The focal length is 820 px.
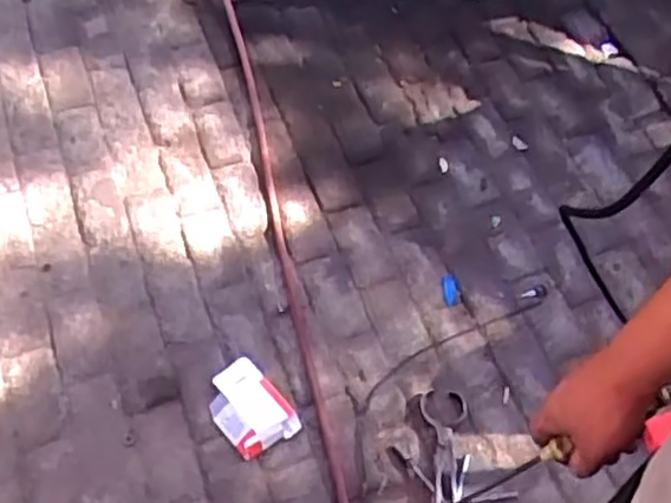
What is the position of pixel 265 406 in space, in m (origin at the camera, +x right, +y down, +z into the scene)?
(-0.136, 0.303, 1.600)

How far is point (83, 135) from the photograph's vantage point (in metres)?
2.037

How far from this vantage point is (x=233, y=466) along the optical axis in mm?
1557

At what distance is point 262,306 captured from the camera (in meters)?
1.761

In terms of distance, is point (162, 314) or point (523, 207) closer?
point (162, 314)

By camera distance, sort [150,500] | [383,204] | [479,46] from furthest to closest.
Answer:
[479,46]
[383,204]
[150,500]

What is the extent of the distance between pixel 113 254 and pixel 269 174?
0.420 metres

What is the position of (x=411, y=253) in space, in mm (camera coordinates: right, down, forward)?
(172, 4, 1842)

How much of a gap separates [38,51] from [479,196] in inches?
48.51

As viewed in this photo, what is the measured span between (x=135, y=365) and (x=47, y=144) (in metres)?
0.669

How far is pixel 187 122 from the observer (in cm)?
207.4

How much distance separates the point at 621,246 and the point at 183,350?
1020mm

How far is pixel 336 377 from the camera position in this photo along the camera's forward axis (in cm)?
167.4

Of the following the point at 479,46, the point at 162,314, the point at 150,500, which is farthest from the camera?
the point at 479,46

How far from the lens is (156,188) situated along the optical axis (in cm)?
195.3

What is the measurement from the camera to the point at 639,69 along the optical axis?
7.497 ft

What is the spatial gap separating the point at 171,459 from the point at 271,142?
84.0cm

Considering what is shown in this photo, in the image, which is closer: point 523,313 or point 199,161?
point 523,313

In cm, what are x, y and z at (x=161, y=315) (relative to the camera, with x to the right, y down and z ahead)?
(-36.6, 13.5, 173.8)

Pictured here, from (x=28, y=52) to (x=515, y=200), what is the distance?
132.1 cm

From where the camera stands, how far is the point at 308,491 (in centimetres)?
152.9

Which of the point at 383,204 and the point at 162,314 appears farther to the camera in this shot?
the point at 383,204

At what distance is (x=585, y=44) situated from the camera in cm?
233.6
